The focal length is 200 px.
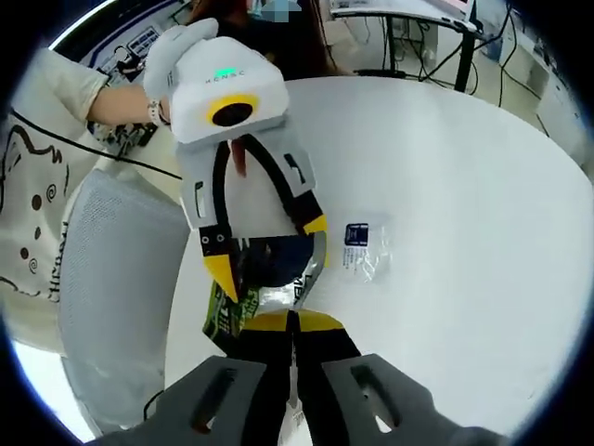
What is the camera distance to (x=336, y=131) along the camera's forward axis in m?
0.225

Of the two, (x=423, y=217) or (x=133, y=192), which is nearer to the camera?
(x=423, y=217)

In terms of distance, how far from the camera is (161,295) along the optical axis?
0.245 meters

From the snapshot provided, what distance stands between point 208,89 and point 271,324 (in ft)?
0.374

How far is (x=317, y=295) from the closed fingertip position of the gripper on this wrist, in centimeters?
4.5

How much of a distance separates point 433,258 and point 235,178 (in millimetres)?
250

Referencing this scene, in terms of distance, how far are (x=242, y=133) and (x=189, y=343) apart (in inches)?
9.75

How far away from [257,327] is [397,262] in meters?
0.134

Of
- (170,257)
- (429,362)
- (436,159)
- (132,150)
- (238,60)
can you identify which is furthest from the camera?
(132,150)

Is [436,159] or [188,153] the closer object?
[188,153]

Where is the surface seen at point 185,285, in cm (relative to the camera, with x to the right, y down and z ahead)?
(-14.3, 8.2, 22.0)

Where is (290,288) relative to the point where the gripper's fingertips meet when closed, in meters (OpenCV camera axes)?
(-0.014, -0.010, 0.003)

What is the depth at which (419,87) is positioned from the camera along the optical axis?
8.29 inches

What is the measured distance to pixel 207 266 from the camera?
13.8 centimetres

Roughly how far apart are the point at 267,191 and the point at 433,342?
23.9 cm

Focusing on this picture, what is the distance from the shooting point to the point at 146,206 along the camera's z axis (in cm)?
20.5

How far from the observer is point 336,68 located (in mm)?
419

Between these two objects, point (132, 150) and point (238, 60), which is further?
point (132, 150)

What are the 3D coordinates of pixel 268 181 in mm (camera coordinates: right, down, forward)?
(-31, -50, 230)

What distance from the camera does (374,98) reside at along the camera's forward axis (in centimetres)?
22.7

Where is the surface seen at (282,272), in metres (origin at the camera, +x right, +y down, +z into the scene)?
(-0.008, 0.035, 0.138)

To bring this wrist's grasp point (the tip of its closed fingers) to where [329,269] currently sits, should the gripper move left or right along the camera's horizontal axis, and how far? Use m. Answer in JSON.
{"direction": "right", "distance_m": 0.021}

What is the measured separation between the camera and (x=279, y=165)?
14.4cm

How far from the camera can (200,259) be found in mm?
225

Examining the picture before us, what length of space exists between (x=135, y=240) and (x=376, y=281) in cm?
29.5

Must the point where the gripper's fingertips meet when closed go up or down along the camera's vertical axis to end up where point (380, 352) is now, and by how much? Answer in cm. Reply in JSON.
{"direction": "down", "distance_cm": 5.9}

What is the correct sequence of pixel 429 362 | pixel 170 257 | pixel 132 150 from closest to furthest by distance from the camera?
pixel 429 362
pixel 170 257
pixel 132 150
